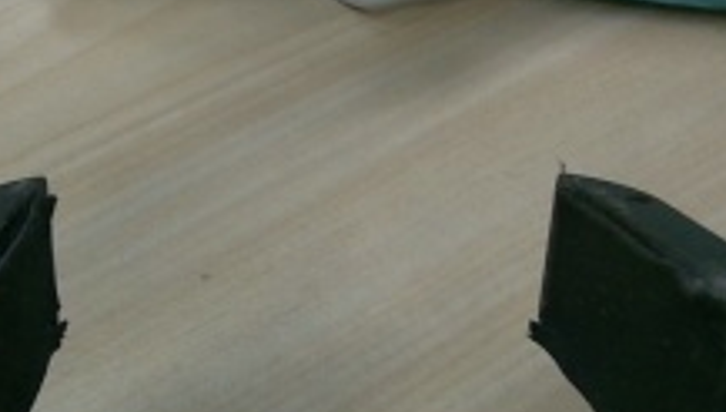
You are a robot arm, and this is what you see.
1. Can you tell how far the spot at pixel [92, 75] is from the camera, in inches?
About 6.3 in.
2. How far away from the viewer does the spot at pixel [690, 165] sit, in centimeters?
Roughly 16.2 cm from the viewpoint.
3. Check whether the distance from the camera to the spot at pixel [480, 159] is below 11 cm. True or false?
False
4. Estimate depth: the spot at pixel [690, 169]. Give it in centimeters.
About 16.1 cm from the camera.
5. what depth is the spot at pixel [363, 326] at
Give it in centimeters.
It's roughly 13.9 cm from the lens.
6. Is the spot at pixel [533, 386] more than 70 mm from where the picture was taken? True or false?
True
